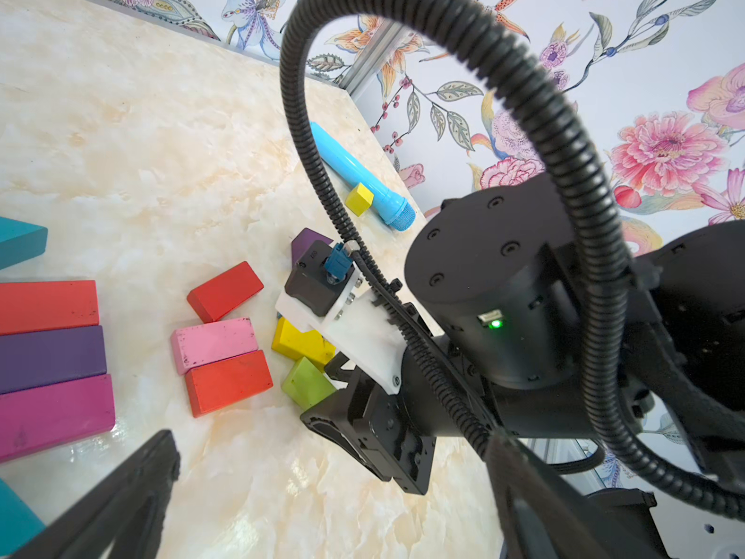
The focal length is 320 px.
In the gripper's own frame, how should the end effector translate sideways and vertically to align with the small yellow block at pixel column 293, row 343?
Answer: You'd move 3.7 cm left and 9.8 cm down.
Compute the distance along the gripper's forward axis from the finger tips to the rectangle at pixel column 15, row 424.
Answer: Around 4.7 cm to go.
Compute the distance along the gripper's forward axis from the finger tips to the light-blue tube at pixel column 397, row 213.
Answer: Around 42.1 cm to go.
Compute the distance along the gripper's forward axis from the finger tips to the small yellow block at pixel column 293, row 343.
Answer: Around 16.5 cm to go.
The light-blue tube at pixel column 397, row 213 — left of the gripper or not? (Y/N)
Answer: N.
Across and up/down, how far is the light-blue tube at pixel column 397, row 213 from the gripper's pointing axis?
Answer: The gripper should go 9.9 cm right and 6.6 cm down.
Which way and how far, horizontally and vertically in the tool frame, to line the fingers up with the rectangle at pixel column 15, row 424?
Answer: To center the rectangle at pixel column 15, row 424 on the tool axis, the gripper moves 16.0 cm left and 4.9 cm down.
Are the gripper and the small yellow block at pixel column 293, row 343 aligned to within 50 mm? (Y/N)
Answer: N.
